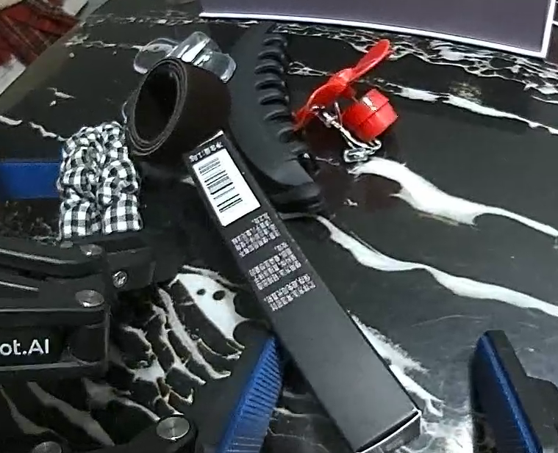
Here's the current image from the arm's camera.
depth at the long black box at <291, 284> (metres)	0.120
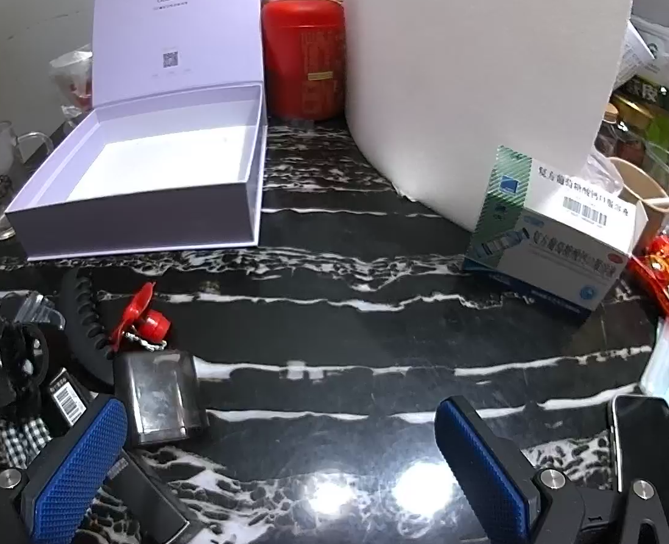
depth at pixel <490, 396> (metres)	0.209
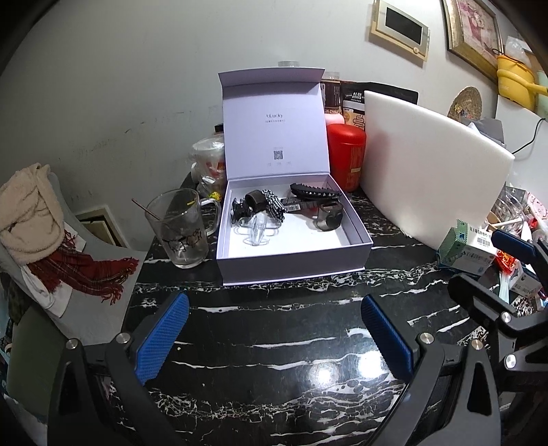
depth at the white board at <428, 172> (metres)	0.284
